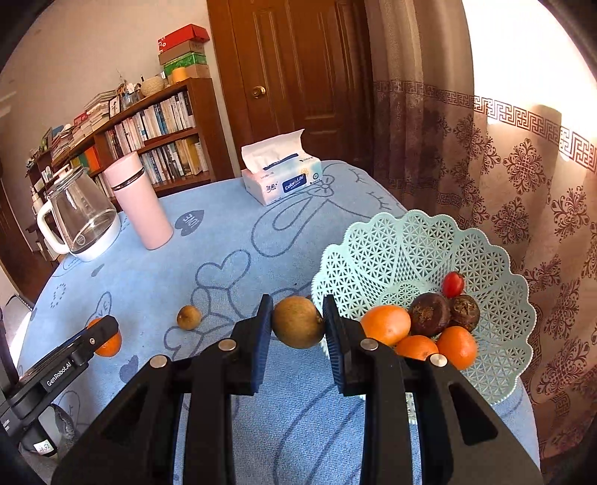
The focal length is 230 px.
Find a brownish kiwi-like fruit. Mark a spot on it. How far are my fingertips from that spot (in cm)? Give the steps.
Where the fingertips would meet: pixel (298, 307), depth ≈ 12.9 cm
Brownish kiwi-like fruit: pixel (297, 324), depth ≈ 10.6 cm
Forward = object depth - fingertip depth = 10.6 - 12.9 = -2.3 cm
Right of the fingertips ≈ -0.1 cm
Down from the fingertips ≈ 0.2 cm
Distance = √(forward² + right² + down²) = √((-2.3)² + (-0.1)² + 0.2²) = 2.3 cm
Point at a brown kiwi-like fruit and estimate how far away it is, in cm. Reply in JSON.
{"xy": [465, 313], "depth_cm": 16.2}
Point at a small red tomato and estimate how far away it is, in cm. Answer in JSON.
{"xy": [452, 285], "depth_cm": 19.1}
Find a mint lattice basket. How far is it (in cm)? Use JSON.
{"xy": [388, 260], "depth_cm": 23.7}
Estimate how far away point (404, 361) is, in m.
0.071
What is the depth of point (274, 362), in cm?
18.6
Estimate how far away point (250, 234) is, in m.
0.327
